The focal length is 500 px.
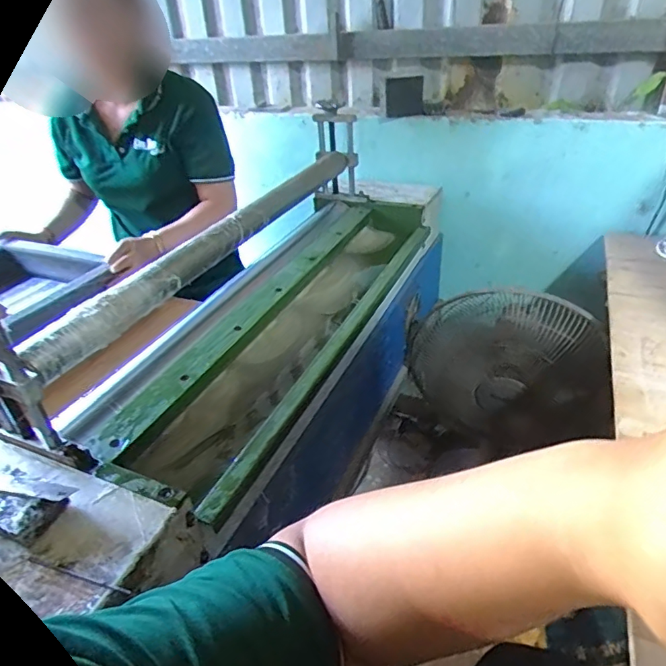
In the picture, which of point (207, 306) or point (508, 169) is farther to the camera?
point (508, 169)

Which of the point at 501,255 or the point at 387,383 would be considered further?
the point at 501,255

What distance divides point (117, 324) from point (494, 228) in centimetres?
101.0

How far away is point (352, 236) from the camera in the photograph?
1.130 metres

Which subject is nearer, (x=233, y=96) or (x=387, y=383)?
(x=387, y=383)

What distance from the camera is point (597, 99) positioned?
3.860 feet

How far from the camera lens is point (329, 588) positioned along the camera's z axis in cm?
29.1

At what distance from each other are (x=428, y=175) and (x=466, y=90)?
0.720 feet

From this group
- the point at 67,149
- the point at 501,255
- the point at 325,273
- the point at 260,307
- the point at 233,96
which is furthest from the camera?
the point at 233,96

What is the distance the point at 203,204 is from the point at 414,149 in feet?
1.858

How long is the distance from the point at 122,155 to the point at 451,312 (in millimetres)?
848

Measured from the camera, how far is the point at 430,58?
123.5 cm

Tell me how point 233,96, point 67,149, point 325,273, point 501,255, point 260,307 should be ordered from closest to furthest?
point 260,307 → point 325,273 → point 67,149 → point 501,255 → point 233,96

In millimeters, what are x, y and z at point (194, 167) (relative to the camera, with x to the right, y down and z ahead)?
(-338, -406, 1220)

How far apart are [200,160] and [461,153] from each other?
64.8 centimetres

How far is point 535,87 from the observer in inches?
47.75

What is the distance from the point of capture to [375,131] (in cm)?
129.1

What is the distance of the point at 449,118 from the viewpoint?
1.216 metres

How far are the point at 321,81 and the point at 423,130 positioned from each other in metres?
0.335

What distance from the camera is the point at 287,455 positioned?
0.706 m

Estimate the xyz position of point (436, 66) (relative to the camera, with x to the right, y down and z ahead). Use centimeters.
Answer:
(26.1, -67.4, 125.5)

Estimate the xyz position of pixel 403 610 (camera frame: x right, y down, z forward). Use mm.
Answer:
(36, 143, 258)

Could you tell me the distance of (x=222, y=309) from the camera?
84.9 cm
